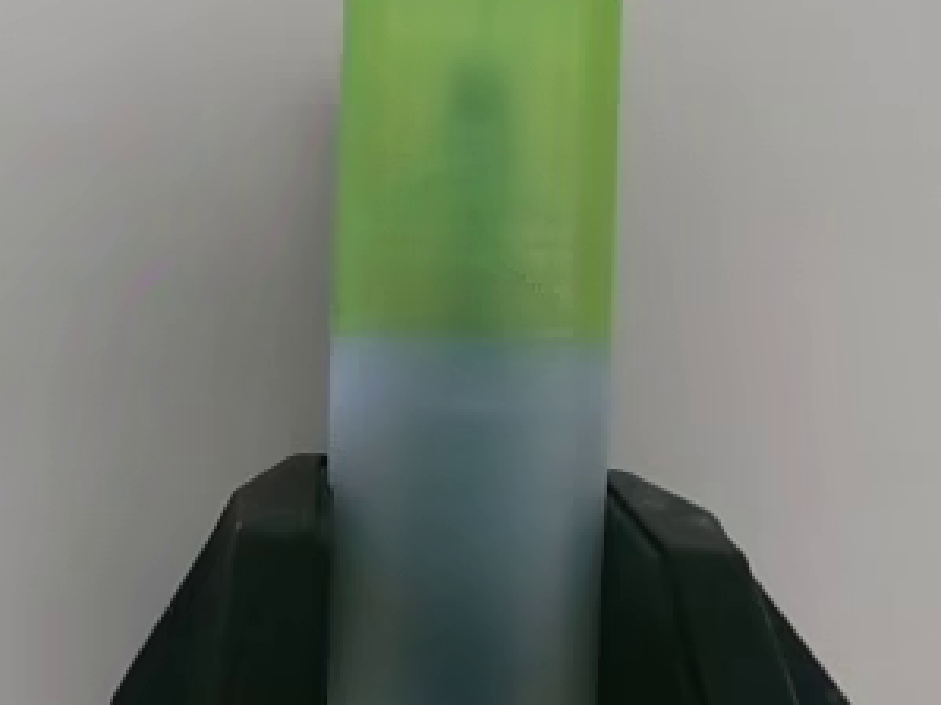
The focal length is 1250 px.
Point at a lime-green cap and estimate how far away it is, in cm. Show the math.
Position in the image: (470, 143)
Edges: (337, 143), (614, 156)
Size in pixels = √((614 − 337)² + (156 − 143)²) = 277 px
True size ≈ 2.4 cm
Depth = focal length × true size ÷ size in pixels = 1250 × 2.4 ÷ 277 = 10.8 cm
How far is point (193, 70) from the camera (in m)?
0.152
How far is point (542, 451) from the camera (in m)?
0.108
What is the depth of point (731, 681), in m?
0.088
